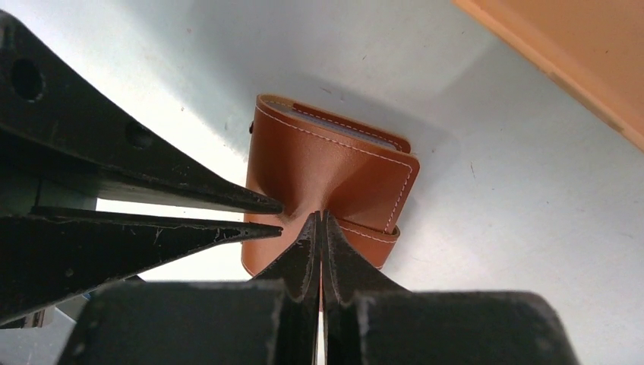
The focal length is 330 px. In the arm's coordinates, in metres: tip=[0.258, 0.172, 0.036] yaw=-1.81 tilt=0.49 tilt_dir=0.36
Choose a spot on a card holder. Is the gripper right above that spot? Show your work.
Card holder: pixel (329, 163)
Spot straight below the gripper: (336, 191)
Gap right in the image ≈ 0.003 m
Gap up in the image ≈ 0.026 m
Image right, in the arm's axes = (cos(yaw), sin(yaw)) = (cos(-1.81), sin(-1.81)) = (-0.237, -0.972)
Image up, in the arm's axes = (-sin(yaw), cos(yaw)) = (0.972, -0.237)
Move = gap right × image right + gap up × image up = 0.003 × (-0.237, -0.972) + 0.026 × (0.972, -0.237) = (0.025, -0.009) m
Goal = tip + move = (0.258, 0.172) + (0.025, -0.009) = (0.283, 0.163) m
Length of the move = √(0.025² + (-0.009)²) = 0.027 m
Lined up (within 0.02 m)? 0.027 ≥ 0.02, so no
